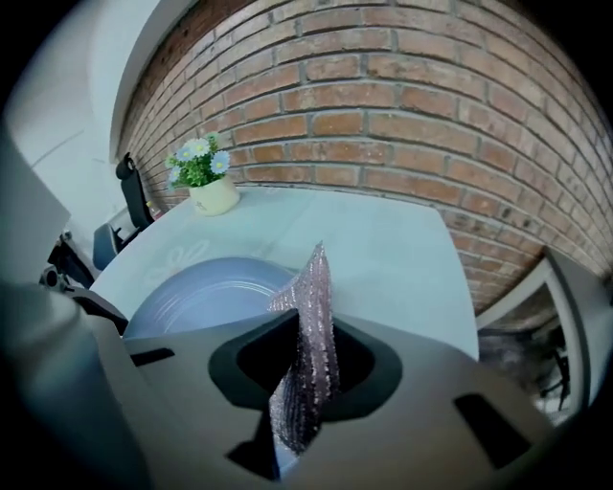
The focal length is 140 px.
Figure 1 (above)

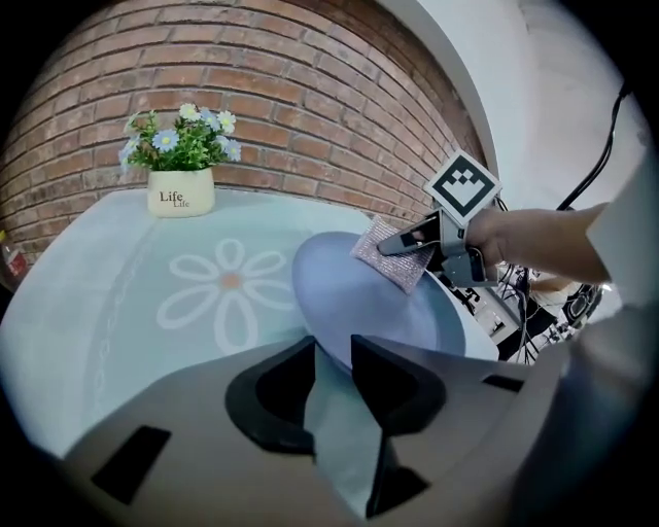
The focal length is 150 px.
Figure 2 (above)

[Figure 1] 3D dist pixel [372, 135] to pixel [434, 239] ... 22.9 cm.
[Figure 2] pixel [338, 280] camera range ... 19.9 cm.
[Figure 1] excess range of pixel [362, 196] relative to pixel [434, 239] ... 12.1 cm.
